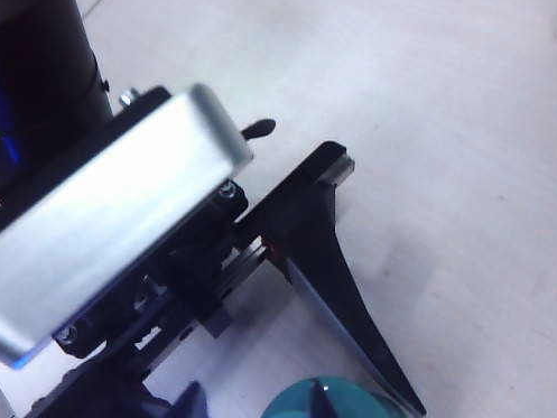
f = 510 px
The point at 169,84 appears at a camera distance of 33.7 cm.
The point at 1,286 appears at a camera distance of 9.5 cm.
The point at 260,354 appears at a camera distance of 24.3 cm.
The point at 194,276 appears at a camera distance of 18.5 cm.
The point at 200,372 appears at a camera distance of 25.2 cm.
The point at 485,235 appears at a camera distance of 22.0 cm.
